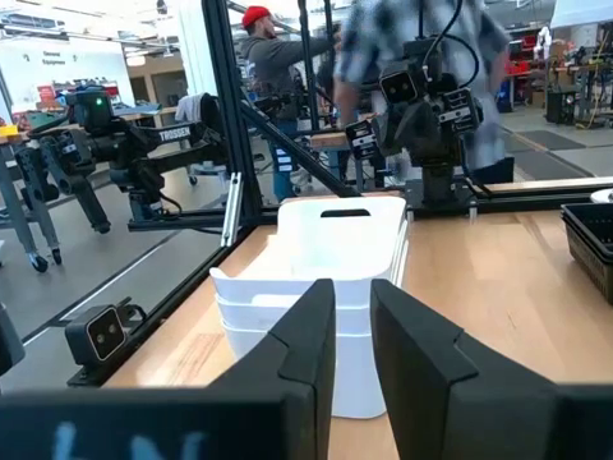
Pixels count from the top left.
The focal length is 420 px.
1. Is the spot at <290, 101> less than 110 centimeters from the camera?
No.
